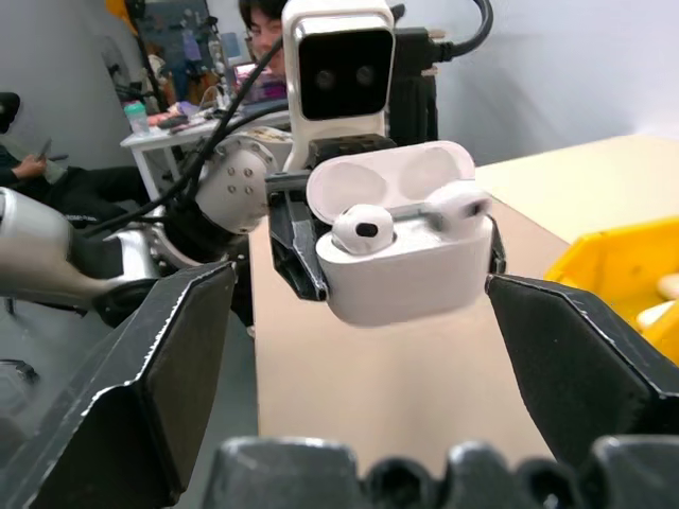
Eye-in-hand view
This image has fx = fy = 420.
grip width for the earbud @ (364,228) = 0.7 inches
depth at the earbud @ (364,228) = 4.6 inches
